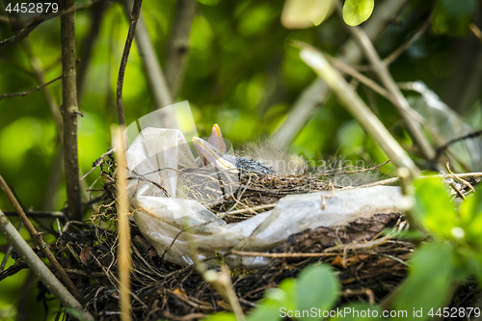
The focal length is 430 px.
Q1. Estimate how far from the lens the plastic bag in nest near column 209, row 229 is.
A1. 197 millimeters

